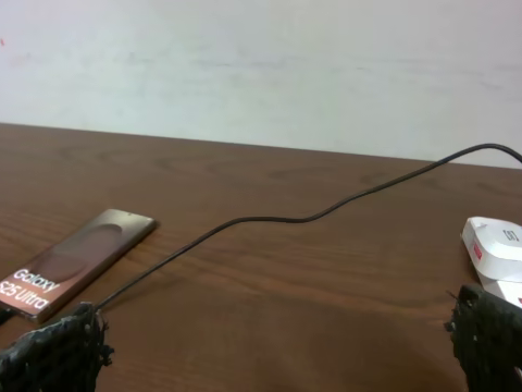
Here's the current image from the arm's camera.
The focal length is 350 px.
Looking through the camera, the phone near <37, 289> is about 32 centimetres away.
Taken left-right from the claw, the phone near <37, 289> is located 21 centimetres left.
